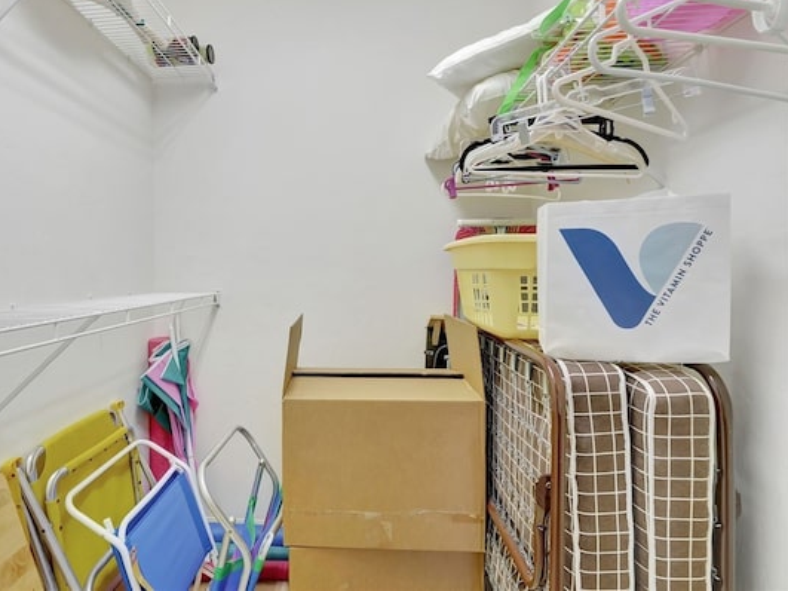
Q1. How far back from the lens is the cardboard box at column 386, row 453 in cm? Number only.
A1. 143

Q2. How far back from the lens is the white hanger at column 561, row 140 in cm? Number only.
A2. 124

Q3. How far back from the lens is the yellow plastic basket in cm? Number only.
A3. 135

